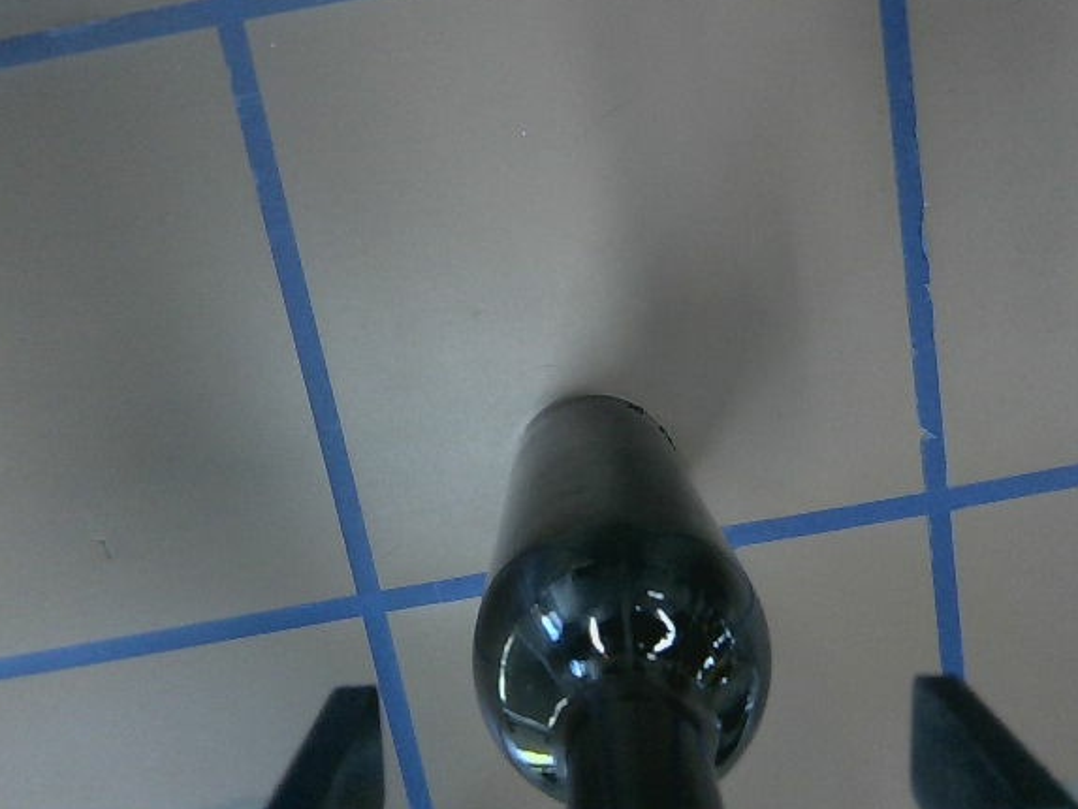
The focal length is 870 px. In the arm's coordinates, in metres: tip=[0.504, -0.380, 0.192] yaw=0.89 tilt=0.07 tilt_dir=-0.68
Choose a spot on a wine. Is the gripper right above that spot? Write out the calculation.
Wine: at (619, 546)
Where the gripper would land: (632, 628)
Error right in the image ≈ -0.002 m
Error up in the image ≈ 0.012 m
Image right, in the arm's axes = (cos(yaw), sin(yaw)) = (cos(0.89), sin(0.89)) = (0.629, 0.777)
Image up, in the arm's axes = (-sin(yaw), cos(yaw)) = (-0.777, 0.629)
Move = error right * image right + error up * image up = -0.002 * (0.629, 0.777) + 0.012 * (-0.777, 0.629) = (-0.011, 0.006) m
New position = tip + move = (0.504, -0.380) + (-0.011, 0.006) = (0.493, -0.374) m
Length of the move = sqrt((-0.011)^2 + 0.006^2) = 0.013 m
Lined up (within 0.02 m)? 0.013 < 0.02, so yes
